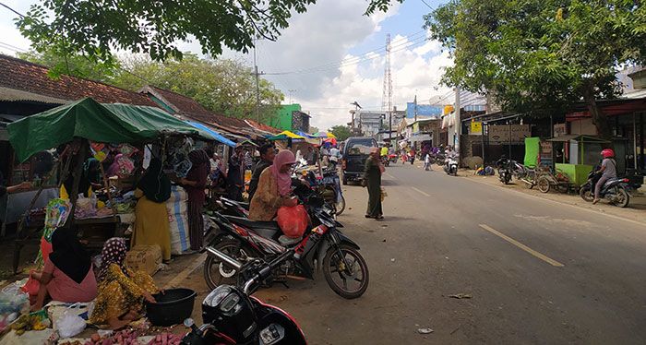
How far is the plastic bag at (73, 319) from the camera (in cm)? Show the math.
Opposite edges: (71, 305), (71, 337)
Physical size ≈ 29.5 cm
Size in pixels = 337 − 305 = 32 px
Focal length ≈ 400 px
Depth = focal length × physical size ÷ size in pixels = 400 × 29.5 ÷ 32 = 368.8 cm
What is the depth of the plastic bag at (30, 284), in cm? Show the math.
Opposite edges: (39, 271), (27, 294)
Physical size ≈ 28.2 cm
Size in pixels = √((39 − 27)² + (294 − 271)²) = 26 px
Depth = focal length × physical size ÷ size in pixels = 400 × 28.2 ÷ 26 = 433.8 cm
